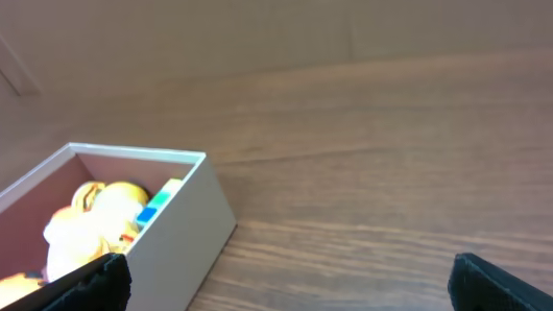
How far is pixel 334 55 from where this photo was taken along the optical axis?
0.597 metres

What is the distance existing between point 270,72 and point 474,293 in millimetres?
597

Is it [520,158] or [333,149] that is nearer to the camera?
[520,158]

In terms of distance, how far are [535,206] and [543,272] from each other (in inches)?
2.66

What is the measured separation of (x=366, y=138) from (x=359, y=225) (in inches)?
5.42

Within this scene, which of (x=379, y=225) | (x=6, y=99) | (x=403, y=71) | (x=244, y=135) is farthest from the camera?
(x=6, y=99)

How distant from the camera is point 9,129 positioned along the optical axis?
2.376ft

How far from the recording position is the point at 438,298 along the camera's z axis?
243 mm

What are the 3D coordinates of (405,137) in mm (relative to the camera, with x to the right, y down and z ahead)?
(153, -22, 398)

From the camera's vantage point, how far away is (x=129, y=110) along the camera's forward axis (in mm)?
662

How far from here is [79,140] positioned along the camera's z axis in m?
0.604

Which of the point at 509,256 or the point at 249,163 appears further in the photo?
the point at 249,163

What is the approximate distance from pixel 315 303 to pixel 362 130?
0.767ft

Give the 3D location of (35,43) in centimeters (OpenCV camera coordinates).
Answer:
(-56.3, -26.3, 79.5)

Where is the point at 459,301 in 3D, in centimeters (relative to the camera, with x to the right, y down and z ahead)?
(5.0, 3.9, 9.1)

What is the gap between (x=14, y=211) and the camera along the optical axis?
332 millimetres

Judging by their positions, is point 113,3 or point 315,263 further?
point 113,3

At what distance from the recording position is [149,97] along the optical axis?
688 millimetres

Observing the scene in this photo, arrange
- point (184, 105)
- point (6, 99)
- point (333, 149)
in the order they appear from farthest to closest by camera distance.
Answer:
point (6, 99) > point (184, 105) > point (333, 149)

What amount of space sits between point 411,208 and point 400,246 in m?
0.046

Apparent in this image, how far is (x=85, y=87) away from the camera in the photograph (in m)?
0.838

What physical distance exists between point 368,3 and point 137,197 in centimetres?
44.2

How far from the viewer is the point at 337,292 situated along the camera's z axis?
26.5cm
